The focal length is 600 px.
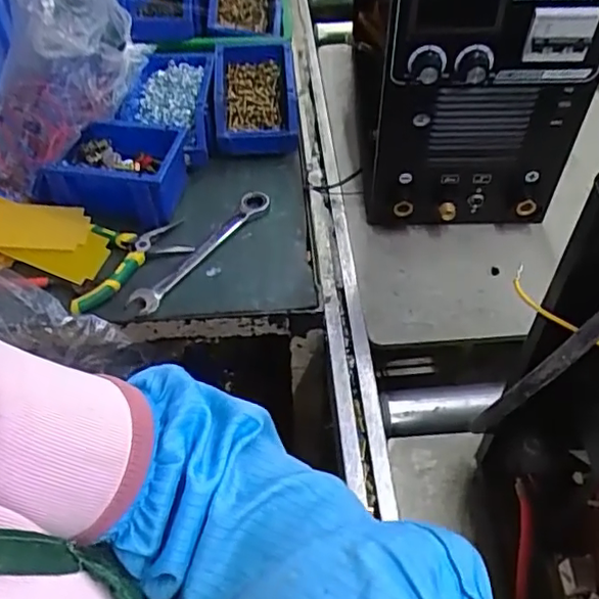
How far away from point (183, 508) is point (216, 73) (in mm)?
630

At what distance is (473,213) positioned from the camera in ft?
2.29

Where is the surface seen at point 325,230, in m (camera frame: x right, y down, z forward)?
(0.031, -0.081, 0.705)

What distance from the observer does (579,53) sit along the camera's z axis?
1.774 ft

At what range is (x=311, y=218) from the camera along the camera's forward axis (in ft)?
2.32

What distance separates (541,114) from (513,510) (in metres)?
0.38

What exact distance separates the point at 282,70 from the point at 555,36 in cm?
36.9

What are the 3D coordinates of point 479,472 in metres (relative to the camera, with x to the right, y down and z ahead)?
(0.151, 0.145, 0.502)

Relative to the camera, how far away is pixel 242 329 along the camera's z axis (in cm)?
61.5

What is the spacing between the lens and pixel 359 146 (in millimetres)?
862

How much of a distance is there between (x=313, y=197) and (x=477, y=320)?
0.25 metres

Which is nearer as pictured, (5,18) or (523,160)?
(523,160)

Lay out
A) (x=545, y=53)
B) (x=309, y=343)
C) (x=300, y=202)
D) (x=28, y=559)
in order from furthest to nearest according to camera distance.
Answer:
(x=300, y=202)
(x=309, y=343)
(x=545, y=53)
(x=28, y=559)

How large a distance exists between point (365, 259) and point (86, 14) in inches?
16.49

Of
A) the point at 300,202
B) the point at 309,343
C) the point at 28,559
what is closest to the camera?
the point at 28,559

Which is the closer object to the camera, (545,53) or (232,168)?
(545,53)

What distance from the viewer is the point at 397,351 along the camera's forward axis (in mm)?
603

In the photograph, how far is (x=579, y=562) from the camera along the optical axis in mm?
409

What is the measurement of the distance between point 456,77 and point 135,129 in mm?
370

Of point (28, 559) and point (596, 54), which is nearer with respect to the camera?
point (28, 559)

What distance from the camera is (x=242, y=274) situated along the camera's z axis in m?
0.64

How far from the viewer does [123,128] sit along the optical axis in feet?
2.30

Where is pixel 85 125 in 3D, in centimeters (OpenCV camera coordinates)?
(-24.5, -20.0, 68.8)
